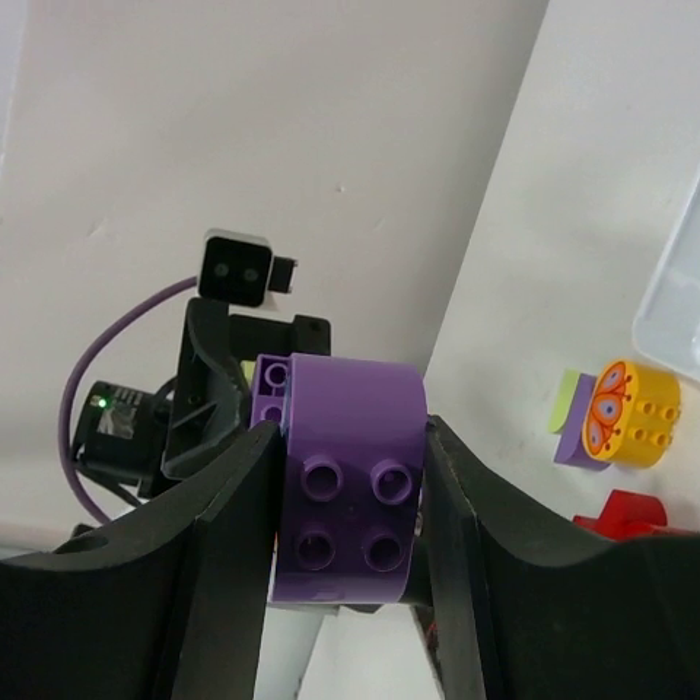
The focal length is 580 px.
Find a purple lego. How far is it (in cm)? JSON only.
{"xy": [356, 416], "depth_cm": 12.6}
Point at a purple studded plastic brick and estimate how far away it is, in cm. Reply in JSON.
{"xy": [269, 390], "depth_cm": 22.8}
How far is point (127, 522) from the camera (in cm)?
8.2
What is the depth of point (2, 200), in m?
0.66
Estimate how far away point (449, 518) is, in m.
0.09
